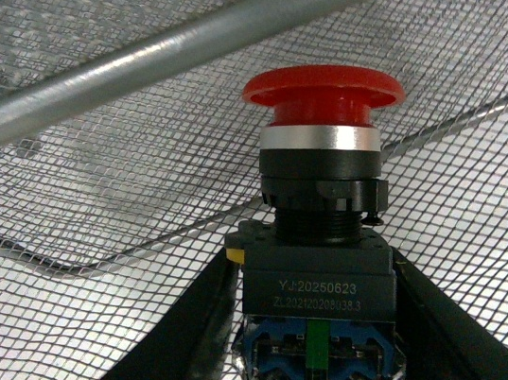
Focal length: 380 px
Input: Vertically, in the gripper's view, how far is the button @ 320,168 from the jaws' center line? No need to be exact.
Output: 1 inch up.
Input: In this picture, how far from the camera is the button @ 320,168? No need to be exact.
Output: About 3 inches.
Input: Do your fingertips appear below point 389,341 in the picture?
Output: No.
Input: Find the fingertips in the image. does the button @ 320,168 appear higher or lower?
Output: The button @ 320,168 is higher in the image.
